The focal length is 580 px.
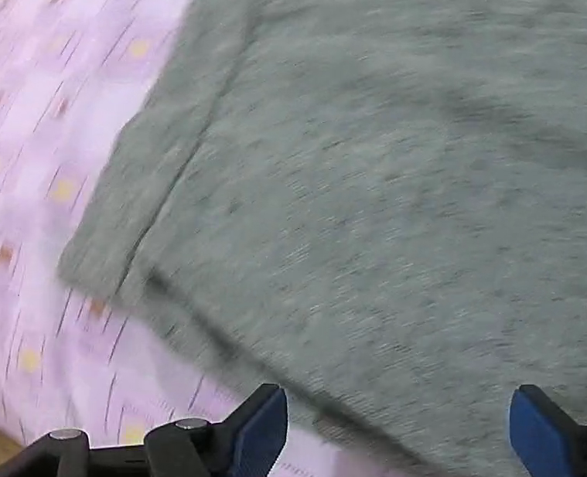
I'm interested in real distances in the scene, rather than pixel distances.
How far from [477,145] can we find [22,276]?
0.662 feet

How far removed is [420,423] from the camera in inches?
6.19

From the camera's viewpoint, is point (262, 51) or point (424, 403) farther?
point (262, 51)

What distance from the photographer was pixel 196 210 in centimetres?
19.9

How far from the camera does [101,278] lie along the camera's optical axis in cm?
21.9

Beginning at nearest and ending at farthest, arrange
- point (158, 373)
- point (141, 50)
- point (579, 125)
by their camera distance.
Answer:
point (579, 125) → point (158, 373) → point (141, 50)

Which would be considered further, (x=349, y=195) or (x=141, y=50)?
(x=141, y=50)

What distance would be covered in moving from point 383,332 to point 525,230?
0.051 metres

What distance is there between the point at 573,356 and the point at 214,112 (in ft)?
0.488

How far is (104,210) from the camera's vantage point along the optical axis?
22.2 centimetres

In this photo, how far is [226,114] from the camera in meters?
0.209

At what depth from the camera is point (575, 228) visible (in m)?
0.151

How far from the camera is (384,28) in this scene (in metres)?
0.196

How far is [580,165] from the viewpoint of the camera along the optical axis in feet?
0.505

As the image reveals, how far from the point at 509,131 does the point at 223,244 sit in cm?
9.8

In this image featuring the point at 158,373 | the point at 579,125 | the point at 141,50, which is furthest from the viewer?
the point at 141,50

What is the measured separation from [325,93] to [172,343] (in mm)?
101

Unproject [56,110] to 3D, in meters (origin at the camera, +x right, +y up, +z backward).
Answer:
(-0.123, 0.065, -0.275)

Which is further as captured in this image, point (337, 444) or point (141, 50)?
point (141, 50)

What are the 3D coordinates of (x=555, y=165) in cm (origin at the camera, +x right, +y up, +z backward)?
(7.6, 2.2, -15.7)

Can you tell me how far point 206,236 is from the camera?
19.5cm

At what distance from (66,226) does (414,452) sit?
0.172 m

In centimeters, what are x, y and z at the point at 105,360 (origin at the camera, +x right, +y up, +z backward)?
(-7.5, -4.6, -21.7)
